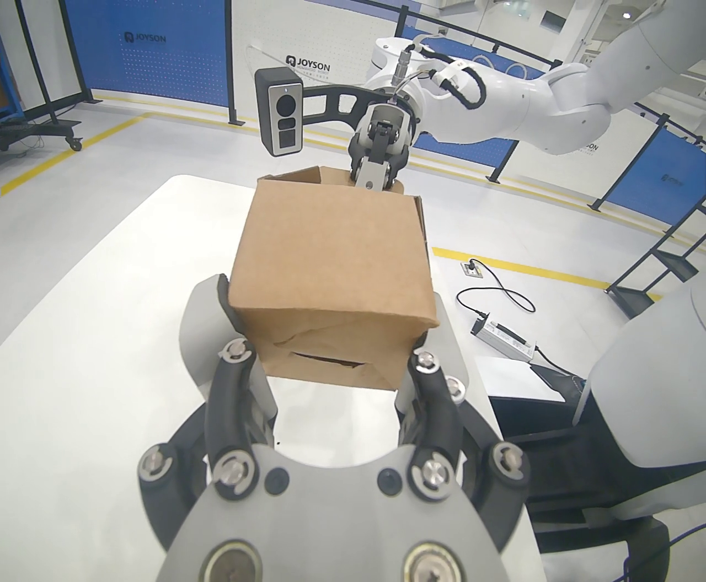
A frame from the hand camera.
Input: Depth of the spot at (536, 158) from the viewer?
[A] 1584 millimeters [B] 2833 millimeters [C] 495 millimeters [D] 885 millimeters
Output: [B] 2833 millimeters
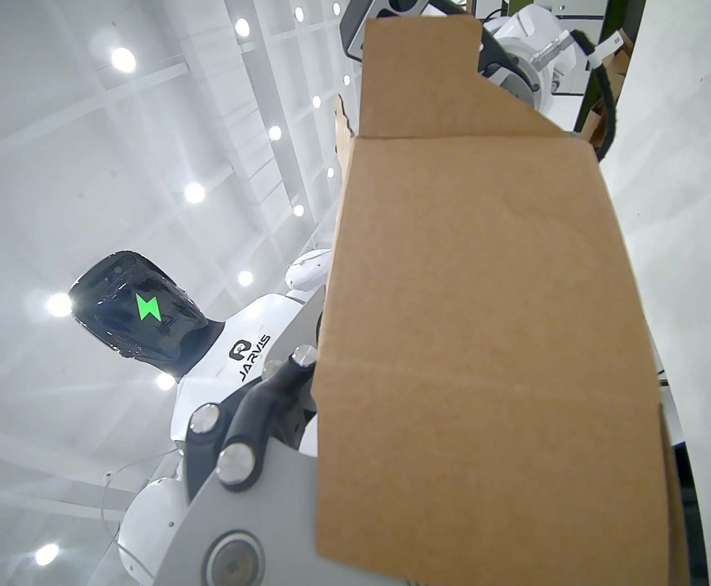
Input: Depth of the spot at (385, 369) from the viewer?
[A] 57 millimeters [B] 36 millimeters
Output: [A] 57 millimeters
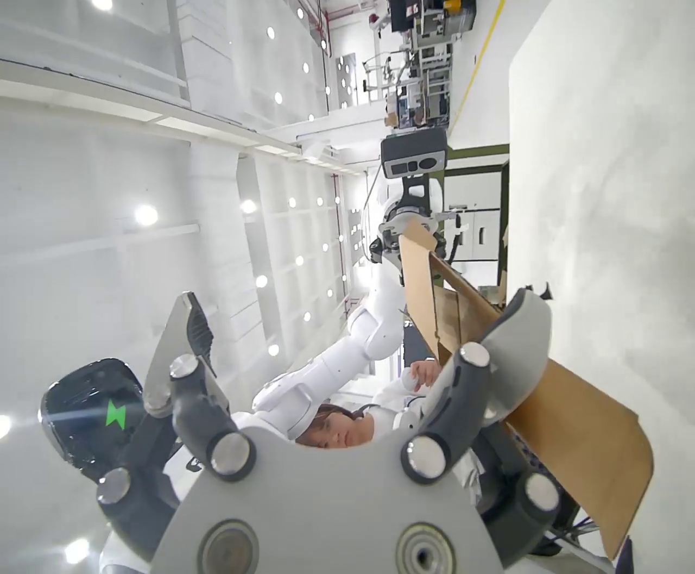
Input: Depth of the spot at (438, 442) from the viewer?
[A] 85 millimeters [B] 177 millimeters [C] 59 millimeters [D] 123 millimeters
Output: [C] 59 millimeters
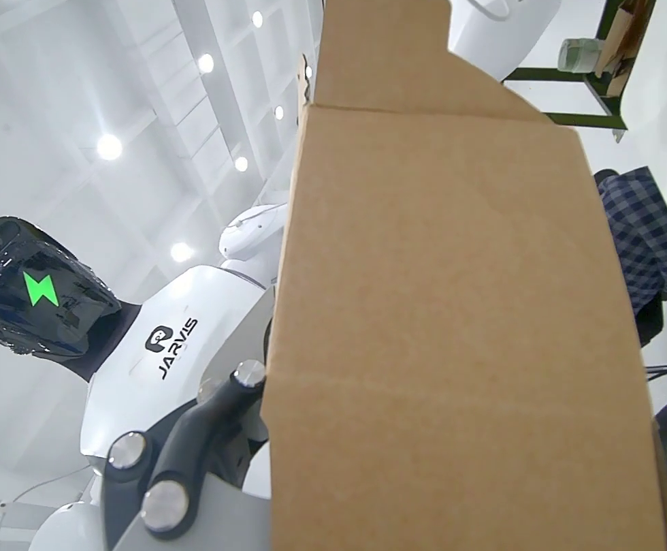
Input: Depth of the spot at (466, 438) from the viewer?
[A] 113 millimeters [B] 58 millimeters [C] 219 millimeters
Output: [B] 58 millimeters
